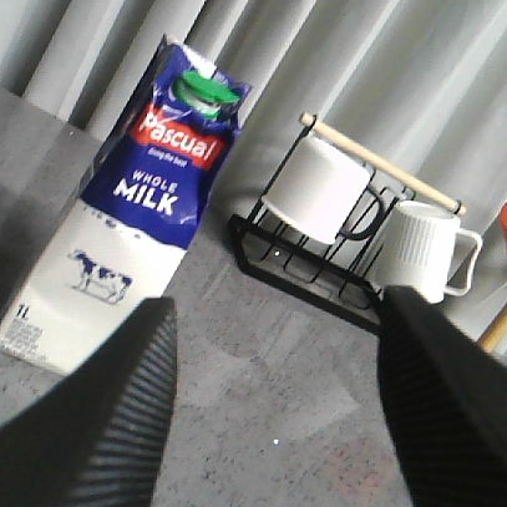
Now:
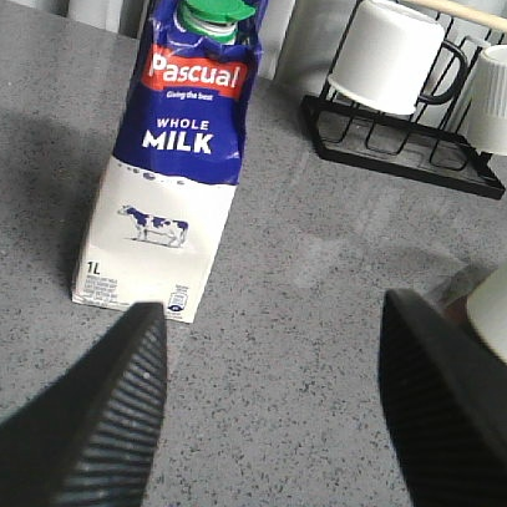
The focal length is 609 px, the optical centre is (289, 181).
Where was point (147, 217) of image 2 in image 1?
[95, 266]
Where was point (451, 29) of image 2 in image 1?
[374, 178]
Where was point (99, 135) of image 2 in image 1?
[37, 202]
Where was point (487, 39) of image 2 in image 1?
[403, 193]
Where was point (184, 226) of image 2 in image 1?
[128, 282]
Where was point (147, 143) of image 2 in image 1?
[118, 192]
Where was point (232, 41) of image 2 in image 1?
[214, 119]
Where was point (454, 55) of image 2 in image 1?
[374, 199]
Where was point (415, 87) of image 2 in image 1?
[338, 220]
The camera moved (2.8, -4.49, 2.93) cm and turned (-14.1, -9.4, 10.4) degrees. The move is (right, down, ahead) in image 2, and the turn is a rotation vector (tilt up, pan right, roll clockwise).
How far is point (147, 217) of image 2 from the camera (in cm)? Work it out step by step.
Match in image 1: (95, 266)
Lens distortion: small
Corrected for the turn = (95, 266) rotated by (14.1, 9.4, -10.4) degrees = (206, 139)
Shift in y = 139 - 217 = -78 px
Pixels from centre = 139 - 181 = -42 px
Depth = (focal length * move down - pixels from centre * move ahead) / shift = (609 * (-4.49) - (-42) * 2.93) / (-78) = (-2734.41 - (-123.06)) / (-78) = -2611.35 / (-78) = 33.5 cm
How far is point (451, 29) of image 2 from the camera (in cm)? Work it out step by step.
Match in image 1: (374, 178)
Lens distortion: small
Corrected for the turn = (374, 178) rotated by (14.1, 9.4, -10.4) degrees = (468, -4)
Shift in y = -4 - 29 = -33 px
Pixels from centre = -4 - 181 = -185 px
Depth = (focal length * move down - pixels from centre * move ahead) / shift = (609 * (-4.49) - (-185) * 2.93) / (-33) = (-2734.41 - (-542.05)) / (-33) = -2192.36 / (-33) = 66.4 cm
